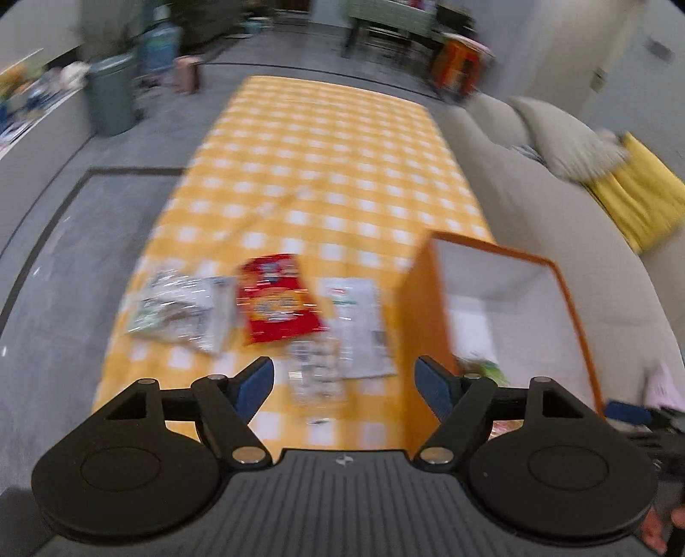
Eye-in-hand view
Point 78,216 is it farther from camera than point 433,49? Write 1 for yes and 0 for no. 0
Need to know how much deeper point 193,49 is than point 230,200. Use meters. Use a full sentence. Point 193,49 sits deeper in the scene than point 230,200, by 1.59 metres.
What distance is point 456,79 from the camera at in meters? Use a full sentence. Looking through the camera, point 456,79 is about 2.34 metres away.
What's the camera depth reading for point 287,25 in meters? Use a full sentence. The depth at point 287,25 is 3.43 metres.
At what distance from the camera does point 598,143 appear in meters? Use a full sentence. The distance from the camera to point 598,143 is 0.88 metres.
